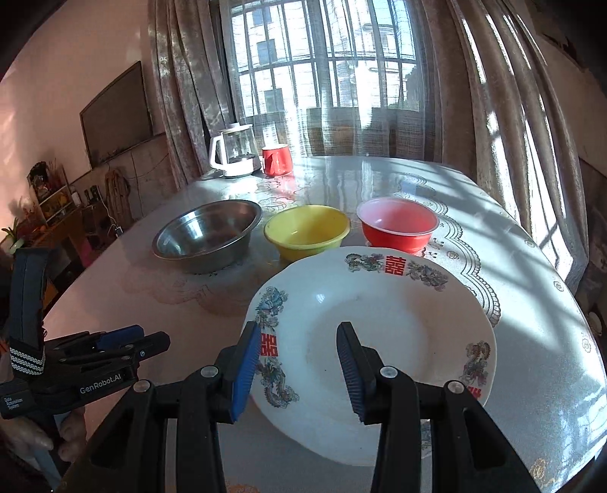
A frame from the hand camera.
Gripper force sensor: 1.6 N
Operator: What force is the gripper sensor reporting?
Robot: The gripper force sensor reads 1.6 N.
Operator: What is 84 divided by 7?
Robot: 84 divided by 7 is 12.
Operator: Is the white plate at (379, 333) nearer the camera than point (332, 128), or is it the reverse?
Robot: the white plate at (379, 333)
Operator: How much further from the lens than point (231, 393) is point (191, 219)? Report lengths in cm.
Robot: around 30.3 cm
Operator: Give the depth of point (437, 374) relative to the camera. Report lengths in cm.
Robot: around 13.9 cm
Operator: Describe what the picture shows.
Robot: Gripper jaws are held in front of a large decorated plate on a shiny covered table, with three bowls, a clear pitcher and a red cup behind it near a curtained window.
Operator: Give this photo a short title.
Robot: Dishes on a sunlit table
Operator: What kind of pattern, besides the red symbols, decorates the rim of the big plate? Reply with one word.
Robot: Floral
